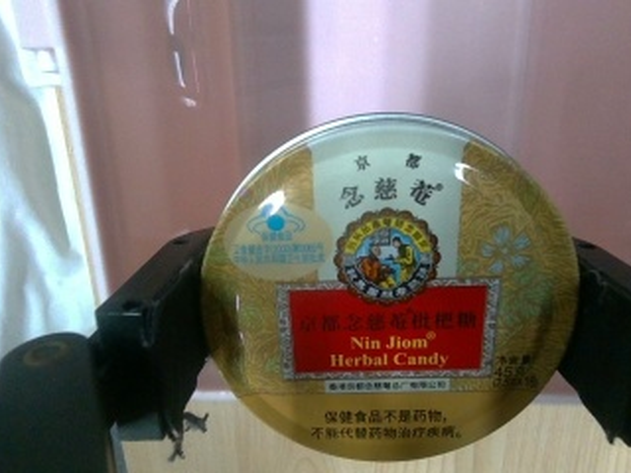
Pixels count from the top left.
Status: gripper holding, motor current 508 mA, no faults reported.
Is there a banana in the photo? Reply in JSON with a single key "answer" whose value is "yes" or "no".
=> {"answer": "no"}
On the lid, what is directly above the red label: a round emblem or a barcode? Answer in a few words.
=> a round emblem
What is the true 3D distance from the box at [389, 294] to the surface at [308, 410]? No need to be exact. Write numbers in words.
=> three centimetres
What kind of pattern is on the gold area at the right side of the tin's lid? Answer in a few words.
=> floral pattern
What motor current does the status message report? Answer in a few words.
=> 508 mA
